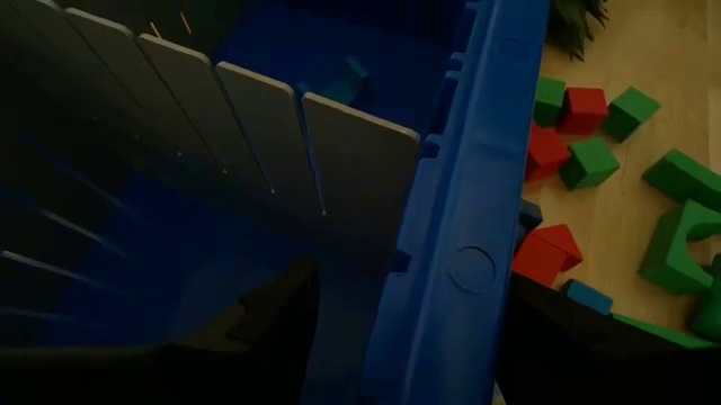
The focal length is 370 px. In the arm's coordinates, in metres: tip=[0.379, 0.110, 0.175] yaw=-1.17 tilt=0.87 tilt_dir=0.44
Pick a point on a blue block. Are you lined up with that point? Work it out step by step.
Blue block: pixel (577, 288)
Spot straight below the gripper: (397, 269)
Error right in the image: about 0.134 m
Error up in the image: about 0.039 m (measured in the arm's xy plane; from this camera angle, the point appears below the landing spot)
Image right, in the arm's axes = (cos(yaw), sin(yaw)) = (cos(-1.17), sin(-1.17)) = (0.390, -0.921)
Image up, in the arm's axes = (-sin(yaw), cos(yaw)) = (0.921, 0.390)
Move = error right * image right + error up * image up = 0.134 * (0.390, -0.921) + 0.039 * (0.921, 0.390) = (0.088, -0.108) m
Goal = tip + move = (0.379, 0.110) + (0.088, -0.108) = (0.467, 0.002) m
Length of the move = sqrt(0.088^2 + (-0.108)^2) = 0.139 m
Lined up (within 0.02 m)? 0.139 >= 0.02, so no
